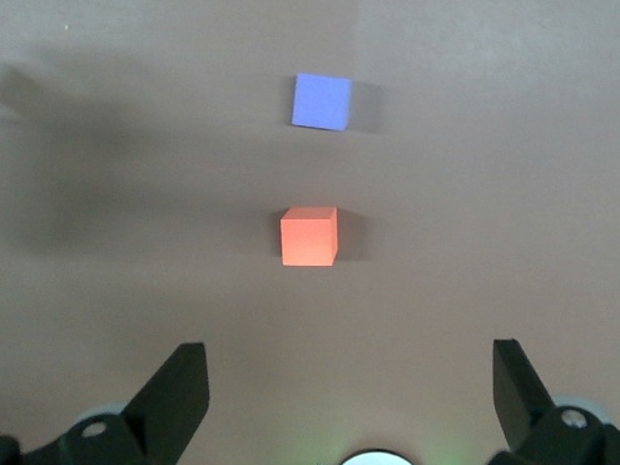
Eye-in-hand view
Input: Give the depth of the orange block seen at (308, 229) relative to the camera.
Output: 596 millimeters.
Input: Give me the range from the camera to the blue block seen at (322, 98).
Output: 565 millimeters.
Input: Looking at the image, how far left or right of the fingertips is the blue block seen at (322, 98)?
Output: 55 millimeters left.
Input: What is the vertical displacement of the blue block seen at (322, 98) from the gripper axis in the gripper's frame?
Output: 99 millimeters up.
Input: How far left/right must the TCP travel to sit in line with the orange block seen at (308, 229)?
Output: 76 millimeters left.
